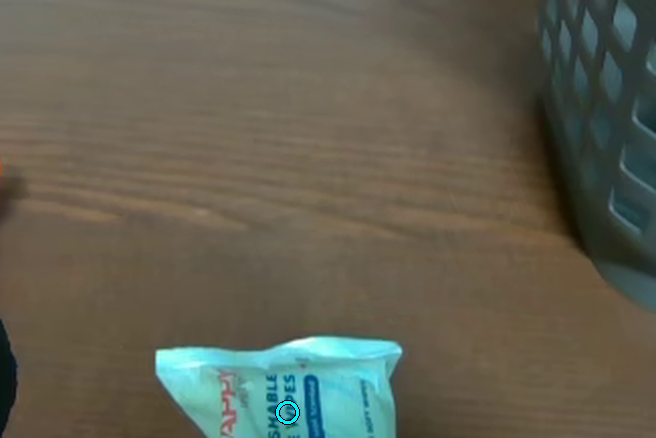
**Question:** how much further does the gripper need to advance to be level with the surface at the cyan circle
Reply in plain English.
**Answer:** Approx. 0.070 m.

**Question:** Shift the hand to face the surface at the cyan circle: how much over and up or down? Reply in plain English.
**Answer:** Just 0.010 m left and 0.095 m down.

